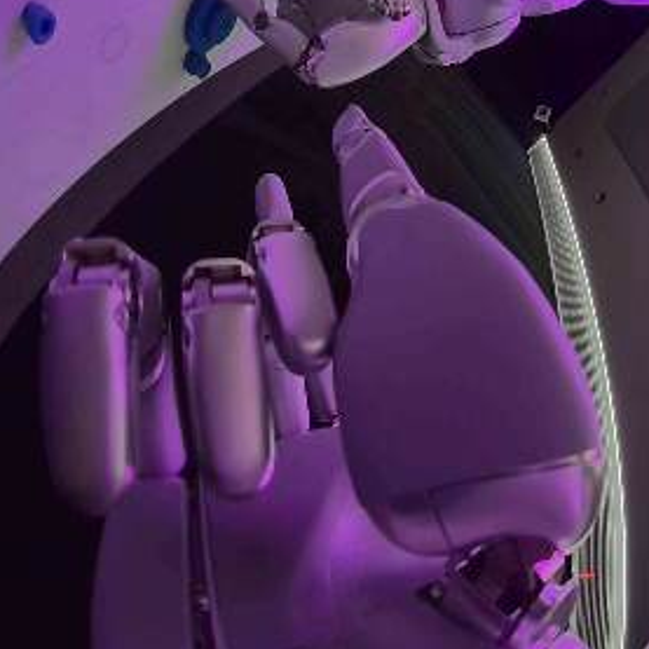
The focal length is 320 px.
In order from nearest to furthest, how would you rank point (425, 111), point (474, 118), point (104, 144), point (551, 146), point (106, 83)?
point (106, 83)
point (104, 144)
point (425, 111)
point (474, 118)
point (551, 146)

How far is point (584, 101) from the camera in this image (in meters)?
2.120

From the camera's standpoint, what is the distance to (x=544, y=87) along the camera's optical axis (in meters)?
2.200

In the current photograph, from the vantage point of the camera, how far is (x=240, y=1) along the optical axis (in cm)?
16.5

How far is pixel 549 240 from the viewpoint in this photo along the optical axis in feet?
7.121

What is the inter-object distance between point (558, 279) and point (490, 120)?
122.3 centimetres

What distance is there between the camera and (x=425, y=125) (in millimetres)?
1415

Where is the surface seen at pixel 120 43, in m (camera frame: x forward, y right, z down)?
(0.152, -0.144, -0.141)

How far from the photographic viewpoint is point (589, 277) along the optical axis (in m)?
1.748

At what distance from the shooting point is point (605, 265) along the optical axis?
1.645 m

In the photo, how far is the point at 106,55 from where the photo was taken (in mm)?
148

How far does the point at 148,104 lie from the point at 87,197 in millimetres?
86

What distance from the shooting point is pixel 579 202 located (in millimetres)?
1967

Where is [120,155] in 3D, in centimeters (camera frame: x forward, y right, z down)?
(23.9, -19.1, -11.3)

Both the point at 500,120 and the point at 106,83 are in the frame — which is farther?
the point at 500,120

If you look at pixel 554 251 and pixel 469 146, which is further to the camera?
pixel 554 251

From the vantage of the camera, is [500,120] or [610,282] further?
[500,120]

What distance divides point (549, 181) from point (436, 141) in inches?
70.28

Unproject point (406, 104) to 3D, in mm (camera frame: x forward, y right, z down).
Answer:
(1362, 403, -872)

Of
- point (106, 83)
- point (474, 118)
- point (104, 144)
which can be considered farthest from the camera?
point (474, 118)

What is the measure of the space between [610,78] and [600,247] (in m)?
1.708

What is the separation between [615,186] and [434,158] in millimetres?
1764

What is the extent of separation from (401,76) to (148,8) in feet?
5.414
